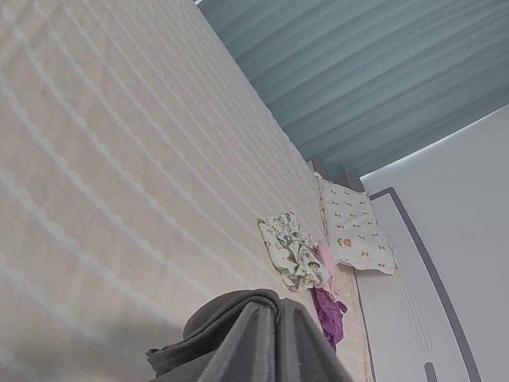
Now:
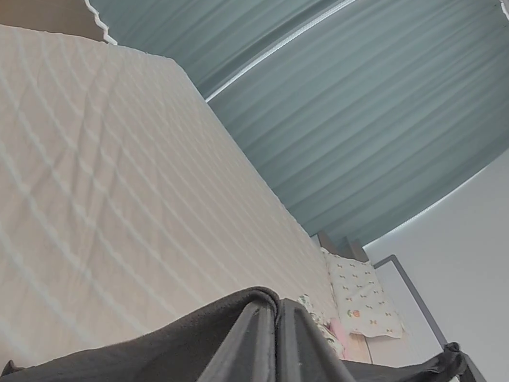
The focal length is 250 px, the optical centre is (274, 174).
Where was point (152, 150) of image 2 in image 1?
[106, 17]
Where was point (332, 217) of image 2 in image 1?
[329, 142]
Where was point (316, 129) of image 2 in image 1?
[318, 40]
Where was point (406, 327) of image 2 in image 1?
[399, 264]
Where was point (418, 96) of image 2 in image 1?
[435, 18]
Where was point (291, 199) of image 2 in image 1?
[285, 118]
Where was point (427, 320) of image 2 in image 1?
[423, 259]
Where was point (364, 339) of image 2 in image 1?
[353, 271]
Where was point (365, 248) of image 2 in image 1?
[362, 178]
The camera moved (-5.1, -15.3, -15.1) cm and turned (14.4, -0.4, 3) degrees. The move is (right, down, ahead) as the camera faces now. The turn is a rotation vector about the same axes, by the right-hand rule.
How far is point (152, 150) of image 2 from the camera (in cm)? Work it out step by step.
Match in image 1: (106, 17)
Lens distortion: too large to triangulate
Depth by eye: about 69.6 cm
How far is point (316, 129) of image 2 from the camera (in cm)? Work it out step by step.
Match in image 1: (318, 40)
Lens distortion: too large to triangulate
Depth by eye: about 183.2 cm
